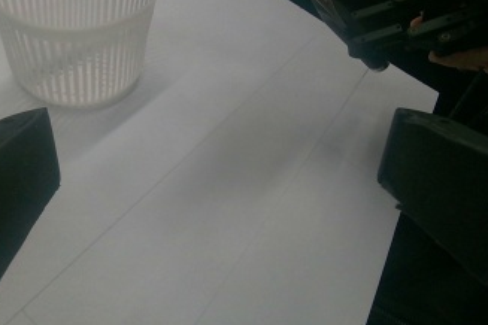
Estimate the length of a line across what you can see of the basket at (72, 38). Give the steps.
Physical size ≈ 11.4 cm
Opposite edges: (2, 38), (146, 38)
Size in the image = 146 − 2 = 144 px
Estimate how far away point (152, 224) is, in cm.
25.7
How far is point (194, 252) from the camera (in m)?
0.253
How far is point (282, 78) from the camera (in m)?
0.411
